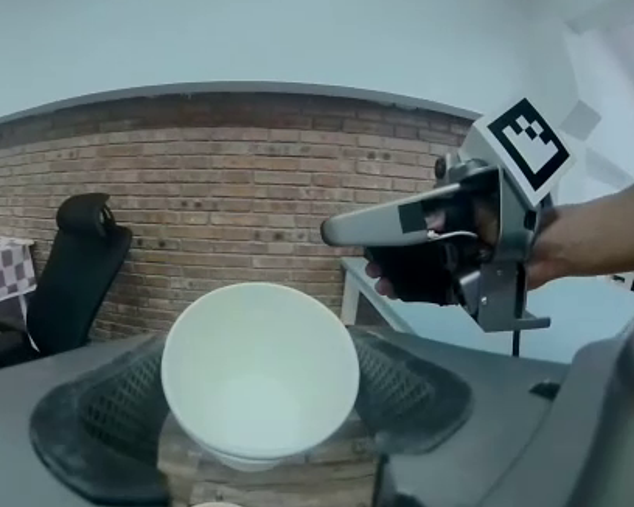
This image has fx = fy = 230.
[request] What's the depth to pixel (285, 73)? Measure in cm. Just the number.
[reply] 67.8
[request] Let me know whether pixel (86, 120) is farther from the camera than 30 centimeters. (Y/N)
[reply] Y
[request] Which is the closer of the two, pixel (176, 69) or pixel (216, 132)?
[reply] pixel (176, 69)
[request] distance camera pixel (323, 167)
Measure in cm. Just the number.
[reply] 93.2
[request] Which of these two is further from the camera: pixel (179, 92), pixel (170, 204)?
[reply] pixel (170, 204)
